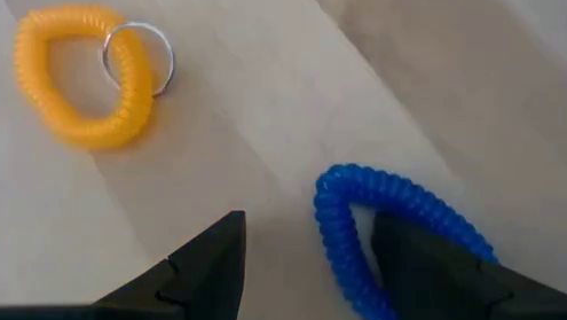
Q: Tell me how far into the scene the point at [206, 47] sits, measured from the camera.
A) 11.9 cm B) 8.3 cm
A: A)
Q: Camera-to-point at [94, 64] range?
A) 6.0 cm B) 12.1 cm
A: B)
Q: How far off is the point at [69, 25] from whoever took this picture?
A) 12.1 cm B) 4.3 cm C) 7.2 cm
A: A)
